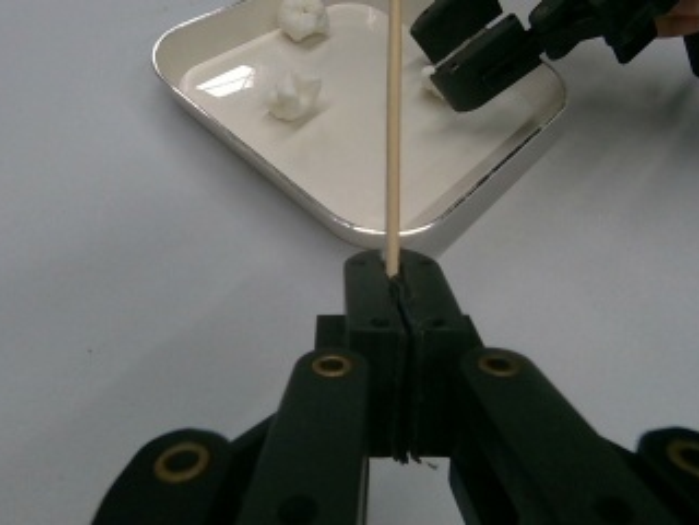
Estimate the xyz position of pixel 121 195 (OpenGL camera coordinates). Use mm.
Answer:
(-87, 25, -179)

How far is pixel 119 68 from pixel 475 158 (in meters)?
0.17

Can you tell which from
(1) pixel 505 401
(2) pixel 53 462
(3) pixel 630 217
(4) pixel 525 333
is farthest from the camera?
(3) pixel 630 217

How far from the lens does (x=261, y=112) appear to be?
0.696 feet

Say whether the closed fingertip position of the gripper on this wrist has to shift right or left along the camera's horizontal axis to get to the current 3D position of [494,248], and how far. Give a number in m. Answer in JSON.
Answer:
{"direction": "right", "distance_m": 0.050}

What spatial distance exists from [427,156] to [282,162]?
0.209 ft

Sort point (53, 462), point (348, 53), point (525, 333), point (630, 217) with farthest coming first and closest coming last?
point (348, 53)
point (630, 217)
point (525, 333)
point (53, 462)

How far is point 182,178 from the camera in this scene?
18.7 cm

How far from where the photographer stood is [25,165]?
181 mm

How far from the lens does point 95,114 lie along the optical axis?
20.1 centimetres

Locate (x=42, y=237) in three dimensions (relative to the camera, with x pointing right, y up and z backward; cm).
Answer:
(-10.9, 0.9, -16.4)

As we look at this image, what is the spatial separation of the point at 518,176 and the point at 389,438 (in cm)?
16.6

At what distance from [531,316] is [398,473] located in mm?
76

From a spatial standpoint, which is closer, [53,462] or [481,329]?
[53,462]

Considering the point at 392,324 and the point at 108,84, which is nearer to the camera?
the point at 392,324

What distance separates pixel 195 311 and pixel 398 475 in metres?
0.08

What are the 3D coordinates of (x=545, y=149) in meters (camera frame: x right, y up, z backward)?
(0.093, 0.053, -0.227)

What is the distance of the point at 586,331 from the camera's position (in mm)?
173

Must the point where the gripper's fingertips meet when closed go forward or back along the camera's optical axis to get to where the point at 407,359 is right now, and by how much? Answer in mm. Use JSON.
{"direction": "back", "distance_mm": 35}

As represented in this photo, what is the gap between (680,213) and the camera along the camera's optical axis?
8.43 inches

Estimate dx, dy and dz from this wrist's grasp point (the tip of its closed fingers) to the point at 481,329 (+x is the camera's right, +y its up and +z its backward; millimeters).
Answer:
(39, -16, -54)

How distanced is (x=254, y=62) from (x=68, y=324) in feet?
0.49

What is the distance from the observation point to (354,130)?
0.21 m

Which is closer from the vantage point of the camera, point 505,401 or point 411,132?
point 505,401

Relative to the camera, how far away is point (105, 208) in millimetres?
175

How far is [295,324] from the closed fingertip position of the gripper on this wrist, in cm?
5.3

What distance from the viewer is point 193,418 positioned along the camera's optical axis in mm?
138
